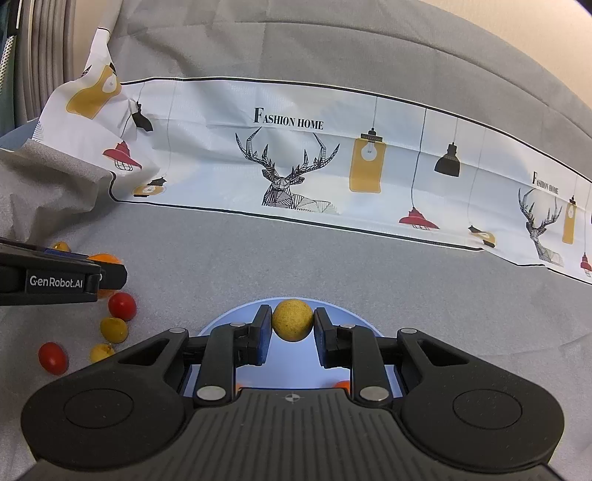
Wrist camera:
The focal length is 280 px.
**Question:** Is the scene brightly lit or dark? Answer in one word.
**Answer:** Bright

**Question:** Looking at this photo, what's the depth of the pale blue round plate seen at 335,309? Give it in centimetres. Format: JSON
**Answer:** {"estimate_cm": 26.9}

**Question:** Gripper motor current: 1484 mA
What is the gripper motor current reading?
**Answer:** The gripper motor current is 1484 mA.

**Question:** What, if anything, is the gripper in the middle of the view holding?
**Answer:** It is holding a small, round, golden-yellow fruit.

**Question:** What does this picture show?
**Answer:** A black gripper holds a small round yellow fruit in front of a pale blue plate on grey fabric, with more small red and yellow fruits and part of another black device at the left.

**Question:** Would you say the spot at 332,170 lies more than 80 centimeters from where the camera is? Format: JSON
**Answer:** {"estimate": false}

